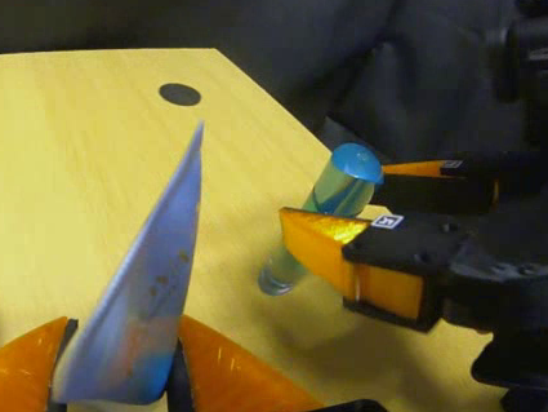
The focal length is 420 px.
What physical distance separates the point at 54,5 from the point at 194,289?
42.2 centimetres

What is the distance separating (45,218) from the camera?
10.61 inches

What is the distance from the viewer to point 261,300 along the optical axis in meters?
0.304

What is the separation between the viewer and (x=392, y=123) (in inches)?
32.31

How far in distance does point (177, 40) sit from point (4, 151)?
1.181 ft

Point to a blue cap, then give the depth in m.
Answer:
(350,163), 0.236 m

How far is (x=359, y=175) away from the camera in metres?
0.232

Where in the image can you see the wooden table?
(25, 115)

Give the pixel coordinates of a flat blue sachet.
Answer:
[147,270]

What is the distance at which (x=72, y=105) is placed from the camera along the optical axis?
38.1cm

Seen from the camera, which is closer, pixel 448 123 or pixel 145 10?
pixel 145 10

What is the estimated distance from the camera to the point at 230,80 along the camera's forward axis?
54.2 centimetres

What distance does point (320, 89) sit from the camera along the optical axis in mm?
737

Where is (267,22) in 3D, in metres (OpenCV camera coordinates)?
(0.007, -0.330, 0.613)

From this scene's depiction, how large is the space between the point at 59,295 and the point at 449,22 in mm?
803

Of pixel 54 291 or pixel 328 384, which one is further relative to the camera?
pixel 328 384

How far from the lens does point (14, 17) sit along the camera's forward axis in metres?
0.379

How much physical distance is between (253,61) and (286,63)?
0.200 ft

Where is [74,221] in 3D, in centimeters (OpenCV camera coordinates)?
(-14.6, 1.6, 28.0)

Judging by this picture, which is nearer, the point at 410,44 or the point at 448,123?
the point at 410,44
